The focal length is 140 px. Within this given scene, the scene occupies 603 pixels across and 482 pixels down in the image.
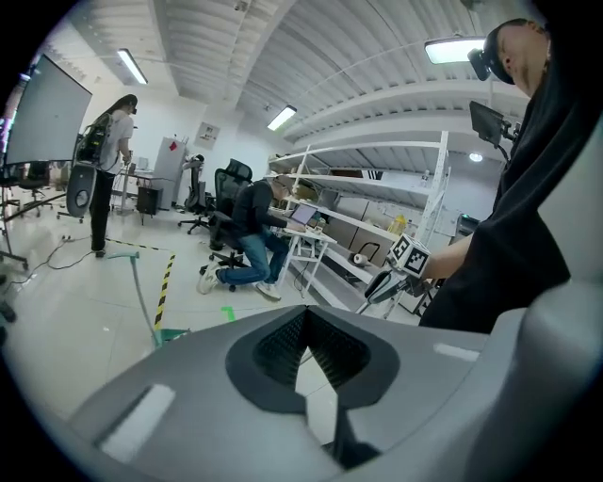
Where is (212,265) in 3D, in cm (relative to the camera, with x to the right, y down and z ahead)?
(-80.5, 24.0, 112.2)

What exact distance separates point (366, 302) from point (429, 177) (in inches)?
50.99

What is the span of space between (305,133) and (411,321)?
482.4cm

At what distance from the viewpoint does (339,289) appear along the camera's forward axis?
5.498ft

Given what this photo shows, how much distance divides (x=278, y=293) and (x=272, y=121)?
3.226 meters

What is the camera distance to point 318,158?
7.635 ft

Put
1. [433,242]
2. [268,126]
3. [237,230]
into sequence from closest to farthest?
1. [237,230]
2. [433,242]
3. [268,126]

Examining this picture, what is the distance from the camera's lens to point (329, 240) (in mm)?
1432

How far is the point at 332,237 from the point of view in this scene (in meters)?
3.702

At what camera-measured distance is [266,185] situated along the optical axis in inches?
48.37

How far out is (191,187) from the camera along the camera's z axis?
190.4cm

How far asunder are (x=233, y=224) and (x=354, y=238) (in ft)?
8.862

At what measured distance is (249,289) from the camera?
1.388 meters

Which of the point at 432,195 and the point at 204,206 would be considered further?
the point at 204,206

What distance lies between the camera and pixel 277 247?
4.756 ft

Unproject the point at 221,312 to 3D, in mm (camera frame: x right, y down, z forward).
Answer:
(-661, 595, 986)

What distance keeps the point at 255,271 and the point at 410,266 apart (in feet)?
3.643

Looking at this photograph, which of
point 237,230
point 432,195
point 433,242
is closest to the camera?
point 432,195

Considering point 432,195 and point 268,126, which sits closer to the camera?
point 432,195

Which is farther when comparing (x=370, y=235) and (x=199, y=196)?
(x=370, y=235)

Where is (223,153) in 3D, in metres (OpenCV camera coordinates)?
(-1.984, -2.124, 2.960)

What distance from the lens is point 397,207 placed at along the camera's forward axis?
2497 mm

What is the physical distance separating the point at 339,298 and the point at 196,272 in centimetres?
156.5
